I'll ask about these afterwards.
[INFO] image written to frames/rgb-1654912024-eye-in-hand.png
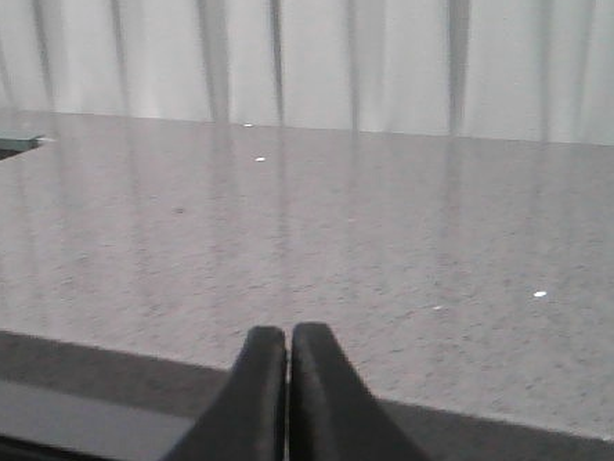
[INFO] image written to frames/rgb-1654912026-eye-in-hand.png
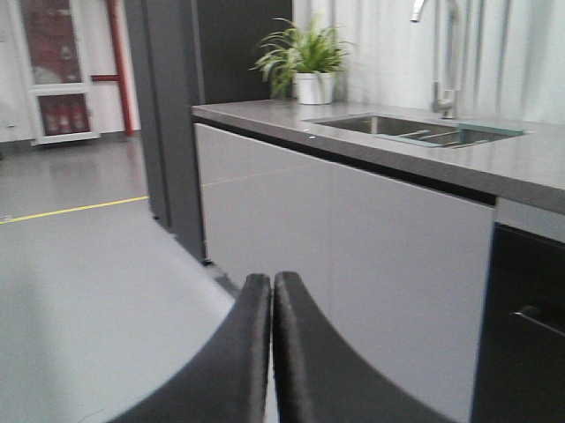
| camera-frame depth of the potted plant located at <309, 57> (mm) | 1858 |
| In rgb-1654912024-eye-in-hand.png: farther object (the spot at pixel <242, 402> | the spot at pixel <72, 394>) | spot at pixel <72, 394> |
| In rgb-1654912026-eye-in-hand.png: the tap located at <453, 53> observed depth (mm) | 1514 |
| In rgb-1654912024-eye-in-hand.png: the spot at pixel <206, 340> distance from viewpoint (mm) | 433 |
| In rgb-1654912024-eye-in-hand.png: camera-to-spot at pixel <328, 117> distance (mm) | 1001 |
